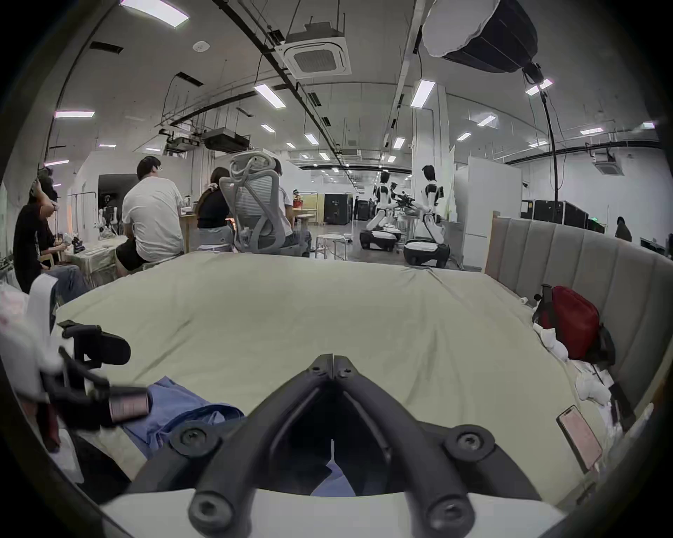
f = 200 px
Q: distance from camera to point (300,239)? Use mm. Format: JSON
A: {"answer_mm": 1595}
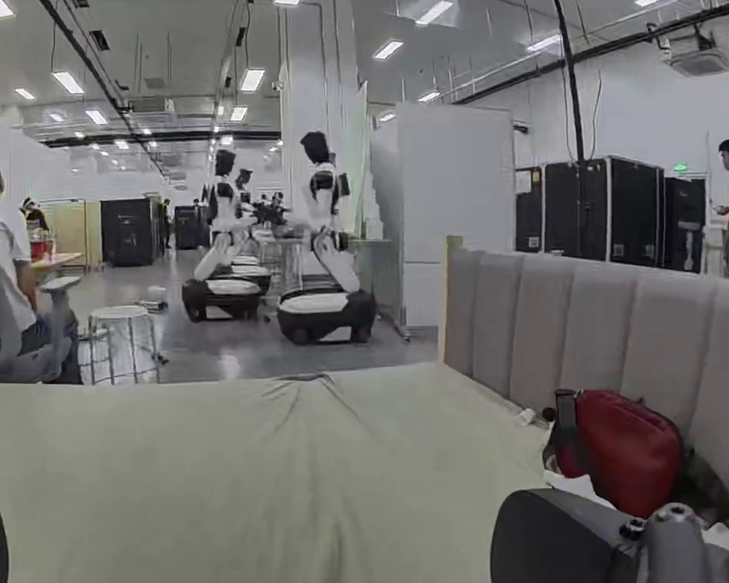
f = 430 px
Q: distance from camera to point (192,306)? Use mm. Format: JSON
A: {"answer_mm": 3569}
